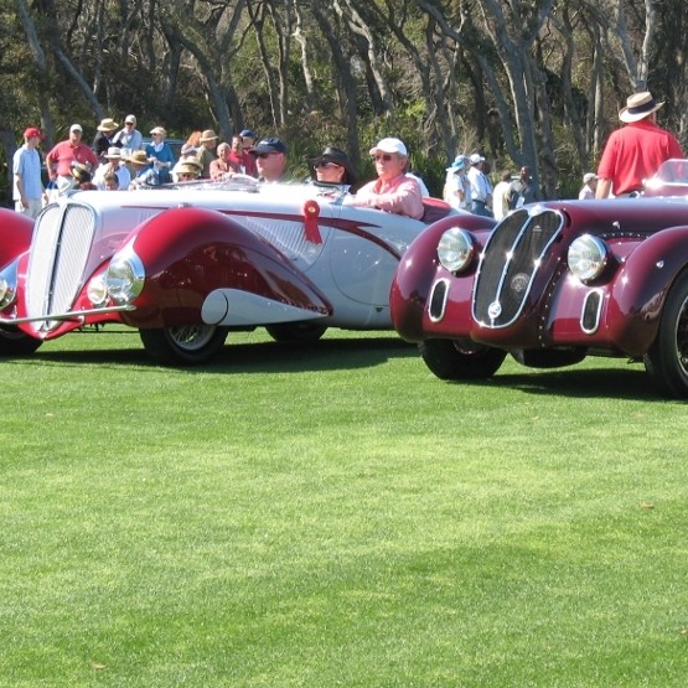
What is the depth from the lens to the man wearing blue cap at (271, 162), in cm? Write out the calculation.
Edges: (270, 137), (270, 182)
True span across the view ≈ 35.5 cm
Span in pixels = 182 - 137 = 45 px
Focal length ≈ 1750 px
Depth = focal length · true span / span in pixels = 1750 · 35.5 / 45 = 1380.6 cm
